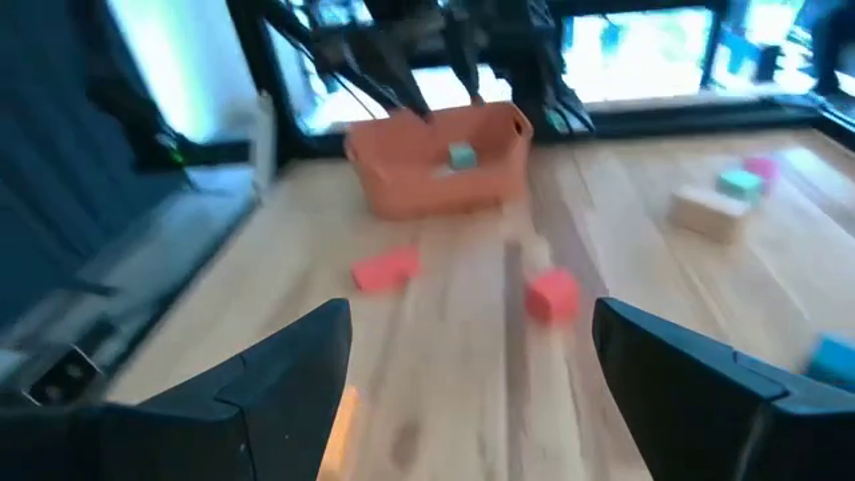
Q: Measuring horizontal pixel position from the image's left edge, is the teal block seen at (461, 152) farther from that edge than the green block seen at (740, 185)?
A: no
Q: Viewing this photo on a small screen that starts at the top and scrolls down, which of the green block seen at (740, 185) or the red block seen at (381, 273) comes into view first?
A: the green block
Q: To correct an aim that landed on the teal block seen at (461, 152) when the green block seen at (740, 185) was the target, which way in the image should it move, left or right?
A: right
